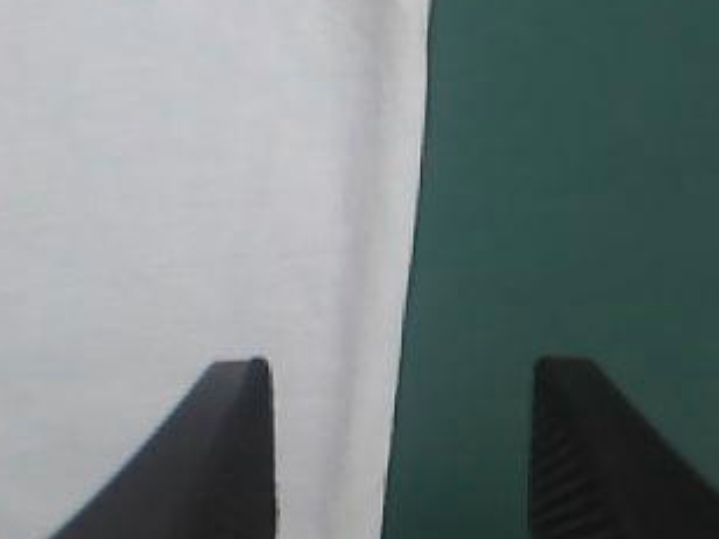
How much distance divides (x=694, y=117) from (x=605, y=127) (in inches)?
0.83

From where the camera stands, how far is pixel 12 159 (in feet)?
0.864

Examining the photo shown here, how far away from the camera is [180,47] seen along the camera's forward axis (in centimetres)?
26.1

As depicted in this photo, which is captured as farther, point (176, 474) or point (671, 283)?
point (671, 283)

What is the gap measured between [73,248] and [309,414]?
0.212 ft

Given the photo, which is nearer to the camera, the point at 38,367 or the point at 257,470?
the point at 257,470

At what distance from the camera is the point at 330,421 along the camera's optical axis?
9.57 inches

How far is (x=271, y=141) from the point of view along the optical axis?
0.829 ft

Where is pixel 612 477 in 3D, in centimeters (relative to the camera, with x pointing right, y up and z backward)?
(2.0, -1.6, -9.4)

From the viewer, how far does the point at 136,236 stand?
255 millimetres

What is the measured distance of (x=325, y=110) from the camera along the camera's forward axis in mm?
256

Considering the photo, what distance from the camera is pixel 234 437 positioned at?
102 mm

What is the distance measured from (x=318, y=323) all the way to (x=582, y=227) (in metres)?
0.067

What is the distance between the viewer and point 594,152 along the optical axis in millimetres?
268

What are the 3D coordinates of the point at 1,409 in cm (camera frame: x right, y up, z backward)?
(-7.6, -2.9, -25.1)

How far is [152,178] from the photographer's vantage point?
25.7cm

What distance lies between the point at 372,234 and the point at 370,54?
0.148 ft

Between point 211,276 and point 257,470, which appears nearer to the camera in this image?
point 257,470

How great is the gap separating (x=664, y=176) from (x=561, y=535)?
0.174m

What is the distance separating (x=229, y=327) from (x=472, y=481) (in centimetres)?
6.1

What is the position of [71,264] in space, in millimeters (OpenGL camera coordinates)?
(-63, 1, -256)
